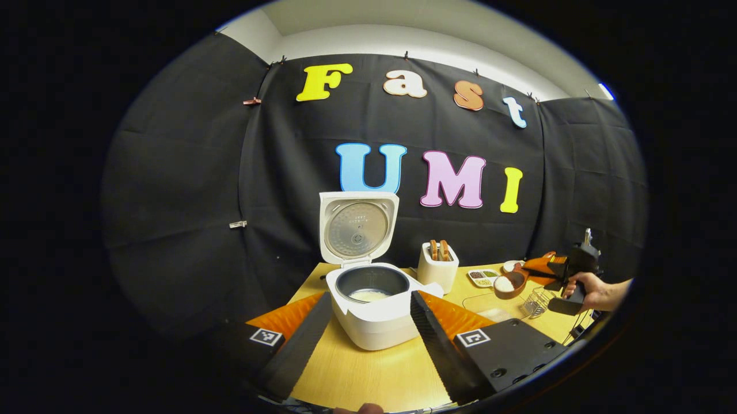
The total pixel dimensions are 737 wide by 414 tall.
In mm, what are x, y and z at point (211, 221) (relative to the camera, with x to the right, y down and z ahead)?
(-687, 49, 578)

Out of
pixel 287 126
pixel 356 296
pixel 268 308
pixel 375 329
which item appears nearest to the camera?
pixel 375 329

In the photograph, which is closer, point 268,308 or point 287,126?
point 287,126

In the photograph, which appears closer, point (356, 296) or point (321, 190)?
point (356, 296)

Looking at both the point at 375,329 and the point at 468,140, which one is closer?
the point at 375,329

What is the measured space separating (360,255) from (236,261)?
0.659m

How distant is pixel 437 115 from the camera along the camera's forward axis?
781 mm

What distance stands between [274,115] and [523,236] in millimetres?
1678

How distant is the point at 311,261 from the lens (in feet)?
2.888

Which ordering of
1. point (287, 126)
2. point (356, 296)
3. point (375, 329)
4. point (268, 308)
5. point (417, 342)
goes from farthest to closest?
point (268, 308) > point (287, 126) > point (356, 296) > point (417, 342) > point (375, 329)

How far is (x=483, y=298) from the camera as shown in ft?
1.711

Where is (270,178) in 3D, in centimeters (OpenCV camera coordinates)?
(-48.6, -18.1, 79.7)

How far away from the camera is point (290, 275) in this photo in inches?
34.83

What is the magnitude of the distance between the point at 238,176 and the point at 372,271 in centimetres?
79.7

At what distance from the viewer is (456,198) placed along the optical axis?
85.0 centimetres

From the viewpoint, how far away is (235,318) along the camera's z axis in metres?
0.601

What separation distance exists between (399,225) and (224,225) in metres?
0.837

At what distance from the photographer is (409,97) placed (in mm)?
762

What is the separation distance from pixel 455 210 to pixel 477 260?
380mm

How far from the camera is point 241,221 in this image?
75.3 centimetres

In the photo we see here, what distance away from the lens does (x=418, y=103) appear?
0.769 meters

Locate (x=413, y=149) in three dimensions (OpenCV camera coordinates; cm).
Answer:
(20.5, -33.2, 80.8)

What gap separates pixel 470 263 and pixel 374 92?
1.161 m
